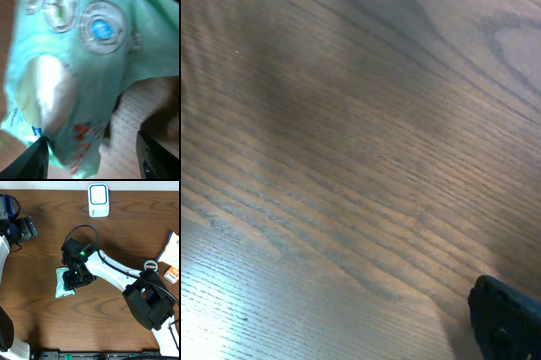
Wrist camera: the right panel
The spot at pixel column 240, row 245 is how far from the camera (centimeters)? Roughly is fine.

roughly 24 centimeters

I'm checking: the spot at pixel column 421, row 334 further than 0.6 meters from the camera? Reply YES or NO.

NO

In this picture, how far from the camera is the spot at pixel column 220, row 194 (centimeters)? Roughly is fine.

roughly 24 centimeters

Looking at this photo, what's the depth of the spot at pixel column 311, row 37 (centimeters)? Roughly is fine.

roughly 26 centimeters

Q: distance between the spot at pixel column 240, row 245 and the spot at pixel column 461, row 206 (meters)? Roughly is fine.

roughly 0.19 meters

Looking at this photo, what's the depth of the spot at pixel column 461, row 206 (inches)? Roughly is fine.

roughly 11 inches

